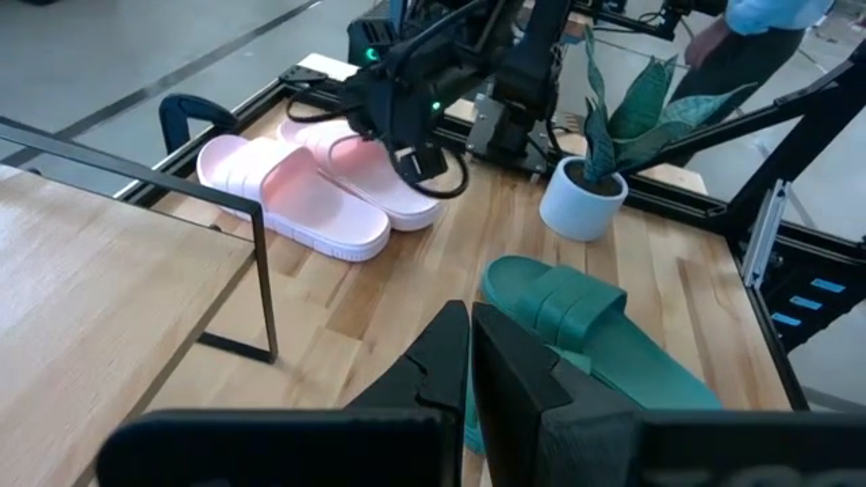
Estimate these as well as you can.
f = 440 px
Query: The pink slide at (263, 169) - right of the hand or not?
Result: no
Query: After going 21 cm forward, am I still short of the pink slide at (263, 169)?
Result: yes
